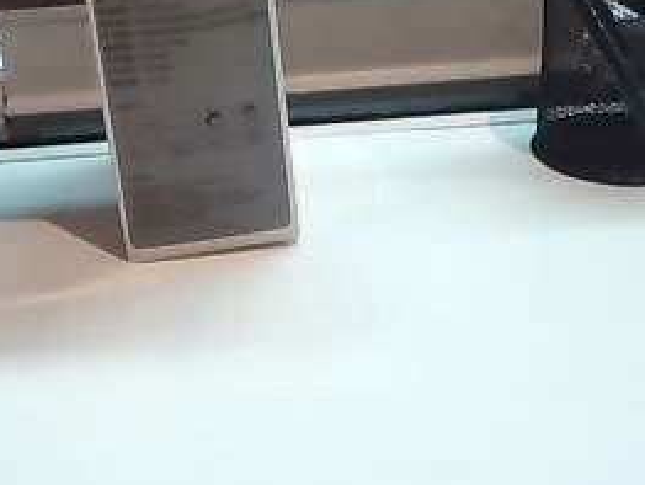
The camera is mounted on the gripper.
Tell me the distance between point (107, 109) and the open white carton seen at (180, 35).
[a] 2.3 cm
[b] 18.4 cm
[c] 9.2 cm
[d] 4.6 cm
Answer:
d
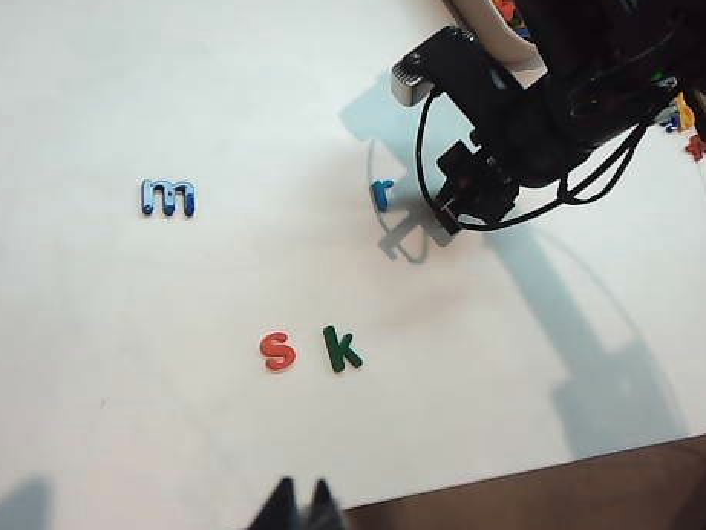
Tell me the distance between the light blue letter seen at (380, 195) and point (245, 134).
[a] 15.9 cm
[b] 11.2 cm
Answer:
b
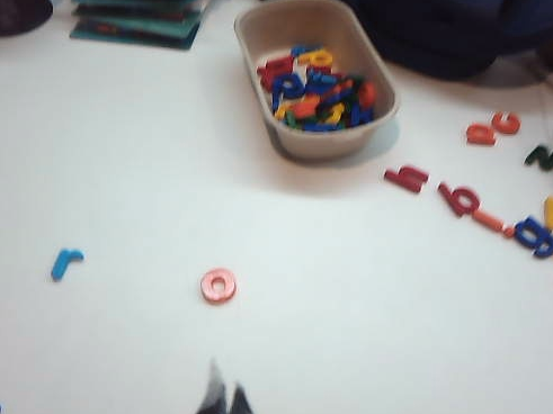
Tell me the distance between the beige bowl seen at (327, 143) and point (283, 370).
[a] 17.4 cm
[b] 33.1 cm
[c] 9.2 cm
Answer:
a
